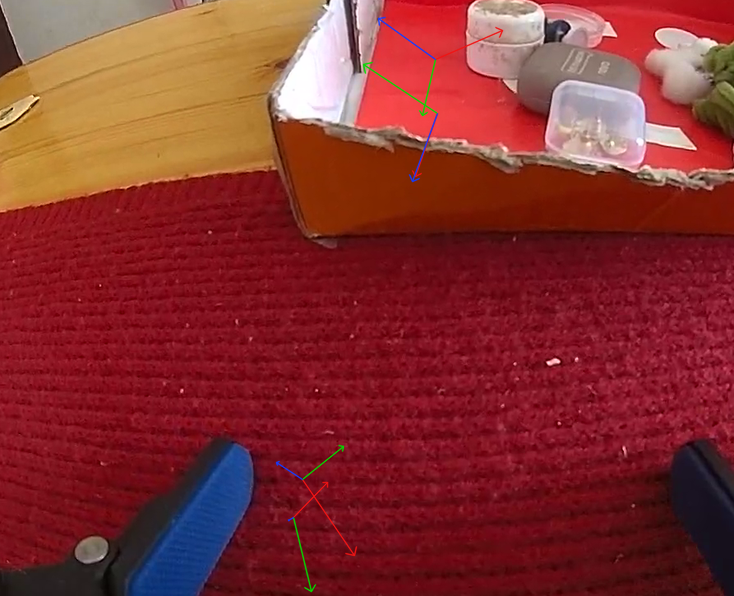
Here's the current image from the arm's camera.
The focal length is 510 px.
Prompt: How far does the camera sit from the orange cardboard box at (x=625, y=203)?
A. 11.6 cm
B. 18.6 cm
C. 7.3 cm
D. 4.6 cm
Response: A.

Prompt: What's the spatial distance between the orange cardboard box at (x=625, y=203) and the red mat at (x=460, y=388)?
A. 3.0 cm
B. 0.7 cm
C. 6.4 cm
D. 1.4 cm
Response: C.

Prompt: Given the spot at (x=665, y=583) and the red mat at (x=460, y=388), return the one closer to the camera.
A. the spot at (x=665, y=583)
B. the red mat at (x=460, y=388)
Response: A.

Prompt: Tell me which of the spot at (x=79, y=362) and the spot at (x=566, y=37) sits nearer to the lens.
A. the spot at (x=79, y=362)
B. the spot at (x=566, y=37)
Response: A.

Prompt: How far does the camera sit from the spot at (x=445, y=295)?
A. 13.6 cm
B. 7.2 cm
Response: A.

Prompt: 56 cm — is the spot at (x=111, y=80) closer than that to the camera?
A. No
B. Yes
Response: B.

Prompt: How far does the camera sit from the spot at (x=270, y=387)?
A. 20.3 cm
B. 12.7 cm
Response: B.

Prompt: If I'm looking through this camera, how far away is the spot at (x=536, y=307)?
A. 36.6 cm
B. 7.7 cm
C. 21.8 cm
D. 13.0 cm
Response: D.

